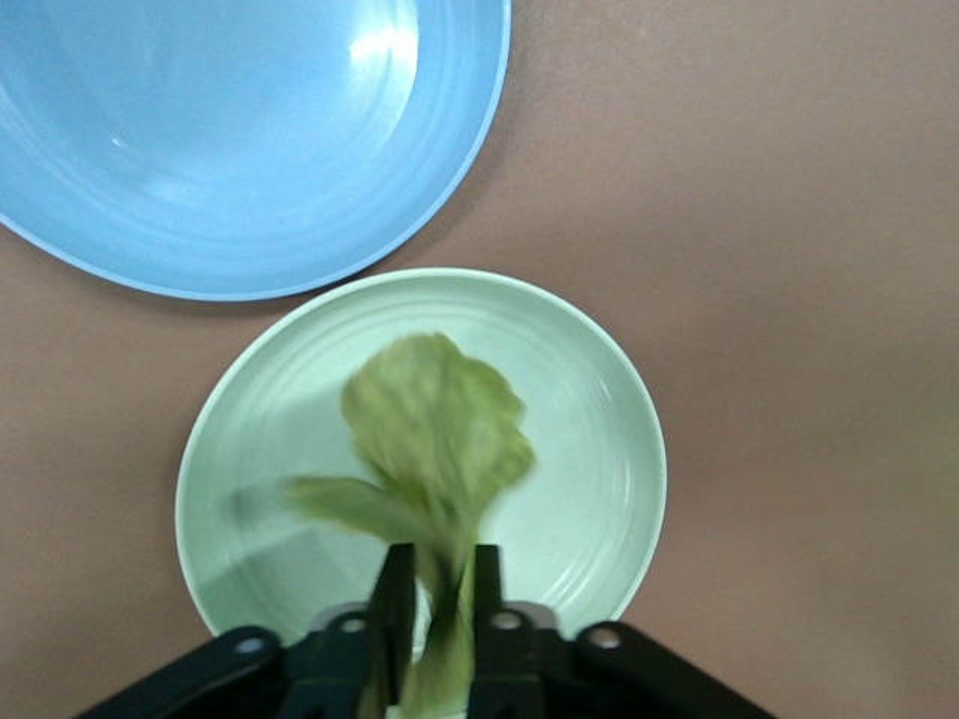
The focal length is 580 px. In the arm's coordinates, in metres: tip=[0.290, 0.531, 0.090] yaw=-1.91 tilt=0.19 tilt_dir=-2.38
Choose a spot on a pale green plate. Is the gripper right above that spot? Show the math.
Pale green plate: pixel (577, 531)
Spot straight below the gripper: (444, 572)
Error right in the picture ~ 0.067 m
Error up in the picture ~ -0.035 m (as if seen from straight overhead; perspective puts the point's pixel above the landing spot)
Picture right, in the arm's axes = (cos(yaw), sin(yaw)) = (cos(-1.91), sin(-1.91)) = (-0.333, -0.943)
Picture up, in the arm's axes = (-sin(yaw), cos(yaw)) = (0.943, -0.333)
Move = error right * picture right + error up * picture up = 0.067 * (-0.333, -0.943) + (-0.035) * (0.943, -0.333) = (-0.055, -0.052) m
Goal = tip + move = (0.290, 0.531) + (-0.055, -0.052) = (0.235, 0.479) m
Distance to move = sqrt((-0.055)**2 + (-0.052)**2) = 0.076 m
Lined up (within 0.02 m)? 0.076 >= 0.02, so no
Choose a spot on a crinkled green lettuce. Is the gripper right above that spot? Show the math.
Crinkled green lettuce: pixel (430, 412)
Spot straight below the gripper: (444, 572)
Error right in the picture ~ -0.001 m
Error up in the picture ~ 0.043 m
Picture right, in the arm's axes = (cos(yaw), sin(yaw)) = (cos(-1.91), sin(-1.91)) = (-0.333, -0.943)
Picture up, in the arm's axes = (-sin(yaw), cos(yaw)) = (0.943, -0.333)
Move = error right * picture right + error up * picture up = -0.001 * (-0.333, -0.943) + 0.043 * (0.943, -0.333) = (0.041, -0.013) m
Goal = tip + move = (0.290, 0.531) + (0.041, -0.013) = (0.331, 0.518) m
Distance to move = sqrt(0.041**2 + (-0.013)**2) = 0.043 m
Lined up (within 0.02 m)? 0.043 >= 0.02, so no
